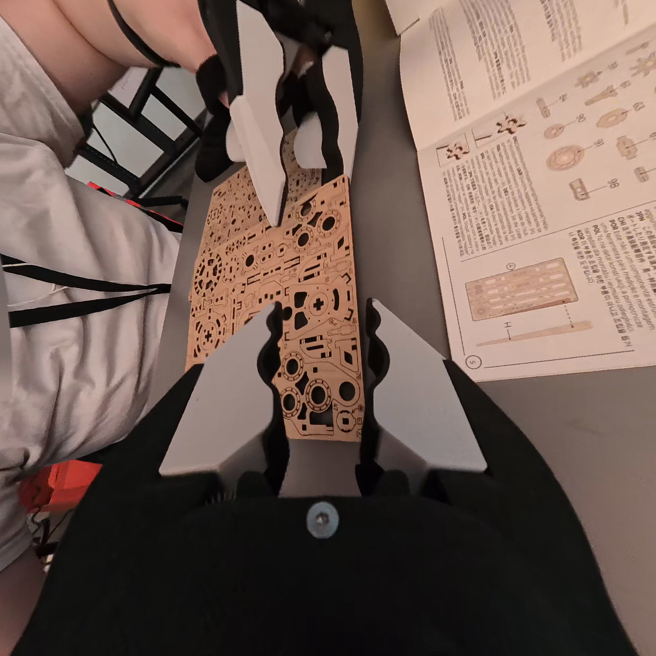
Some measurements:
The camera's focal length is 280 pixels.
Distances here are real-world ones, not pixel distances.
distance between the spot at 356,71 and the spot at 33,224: 330 millimeters.
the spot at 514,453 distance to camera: 66 millimeters.
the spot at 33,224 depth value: 274 millimeters.
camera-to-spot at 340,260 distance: 175 millimeters.
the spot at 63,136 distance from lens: 331 millimeters.
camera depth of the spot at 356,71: 181 millimeters.
